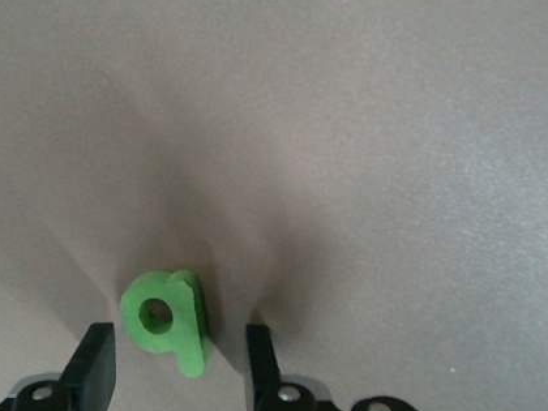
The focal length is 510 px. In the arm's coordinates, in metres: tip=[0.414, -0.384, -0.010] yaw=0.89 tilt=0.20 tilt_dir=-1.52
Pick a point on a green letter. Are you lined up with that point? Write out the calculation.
Green letter: at (167, 319)
Spot straight below the gripper: (177, 371)
Error right in the image ~ -0.001 m
Error up in the image ~ 0.021 m
Image right, in the arm's axes = (cos(yaw), sin(yaw)) = (cos(0.89), sin(0.89)) = (0.629, 0.777)
Image up, in the arm's axes = (-sin(yaw), cos(yaw)) = (-0.777, 0.629)
Move = error right * image right + error up * image up = -0.001 * (0.629, 0.777) + 0.021 * (-0.777, 0.629) = (-0.017, 0.012) m
New position = tip + move = (0.414, -0.384) + (-0.017, 0.012) = (0.397, -0.372) m
Length of the move = sqrt((-0.017)**2 + 0.012**2) = 0.021 m
Lined up (within 0.02 m)? 0.021 >= 0.02, so no
